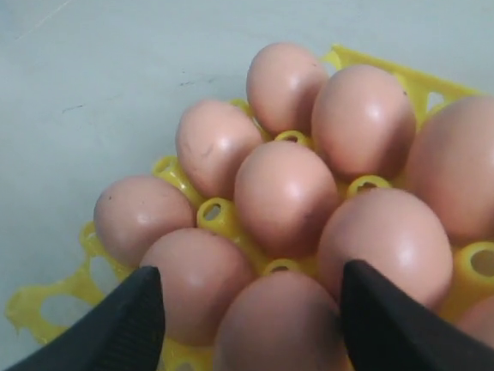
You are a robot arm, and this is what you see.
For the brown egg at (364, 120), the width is 3.9 centimeters.
